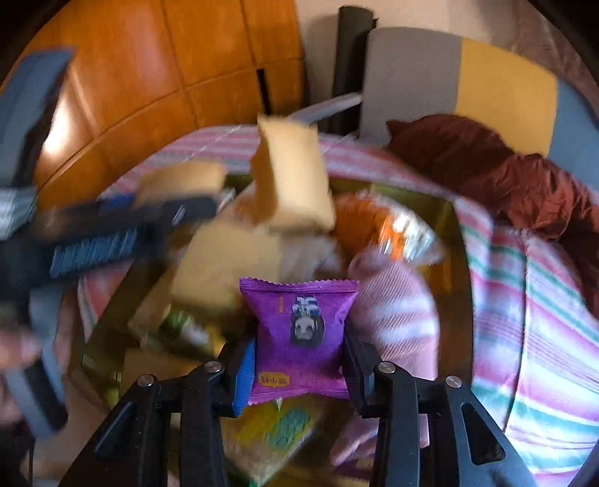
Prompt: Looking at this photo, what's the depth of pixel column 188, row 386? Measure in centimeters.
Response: About 6.5 centimeters

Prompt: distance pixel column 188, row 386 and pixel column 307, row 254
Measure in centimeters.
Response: About 12.4 centimeters

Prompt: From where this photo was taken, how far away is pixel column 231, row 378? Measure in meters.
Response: About 0.073 meters

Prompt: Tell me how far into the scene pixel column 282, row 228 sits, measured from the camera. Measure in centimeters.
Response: About 16.5 centimeters

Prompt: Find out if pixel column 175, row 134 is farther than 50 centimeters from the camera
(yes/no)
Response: Yes

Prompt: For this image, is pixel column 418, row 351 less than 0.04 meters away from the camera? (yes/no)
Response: No

